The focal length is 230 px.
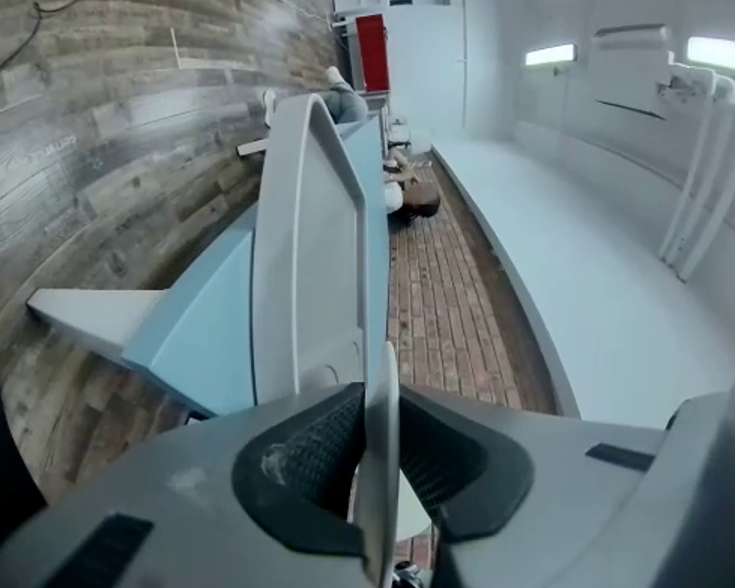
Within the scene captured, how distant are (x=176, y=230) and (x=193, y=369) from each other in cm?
95.1

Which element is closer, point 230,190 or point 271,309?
point 271,309

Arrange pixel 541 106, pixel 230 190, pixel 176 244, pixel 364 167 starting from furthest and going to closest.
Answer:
pixel 541 106, pixel 230 190, pixel 176 244, pixel 364 167

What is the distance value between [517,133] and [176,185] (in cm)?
494.5

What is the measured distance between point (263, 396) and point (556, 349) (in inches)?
39.37

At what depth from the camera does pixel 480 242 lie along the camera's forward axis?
1.462 meters

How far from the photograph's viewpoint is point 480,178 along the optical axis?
6.516 feet

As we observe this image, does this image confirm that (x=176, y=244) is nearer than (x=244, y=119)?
Yes

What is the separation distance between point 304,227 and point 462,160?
310.8cm

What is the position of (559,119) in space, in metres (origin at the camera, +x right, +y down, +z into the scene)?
(2.660, -2.351, 2.011)

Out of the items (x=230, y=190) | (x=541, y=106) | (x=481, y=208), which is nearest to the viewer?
(x=230, y=190)

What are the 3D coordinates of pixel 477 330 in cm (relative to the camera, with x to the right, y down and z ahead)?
(50.9, 17.4, 99.6)

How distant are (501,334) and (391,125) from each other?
5.742 feet

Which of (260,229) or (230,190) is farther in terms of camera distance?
(230,190)

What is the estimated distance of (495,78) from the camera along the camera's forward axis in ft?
8.595

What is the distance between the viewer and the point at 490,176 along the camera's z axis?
2001mm

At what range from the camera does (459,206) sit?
6.094ft

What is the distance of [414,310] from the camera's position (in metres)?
1.120

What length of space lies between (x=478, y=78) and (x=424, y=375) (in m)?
4.699

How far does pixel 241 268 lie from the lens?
0.118 meters

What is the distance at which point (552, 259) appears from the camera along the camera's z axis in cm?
106.0

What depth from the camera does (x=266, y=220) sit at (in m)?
0.120

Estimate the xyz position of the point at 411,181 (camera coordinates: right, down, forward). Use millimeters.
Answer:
(307, -793, 1468)
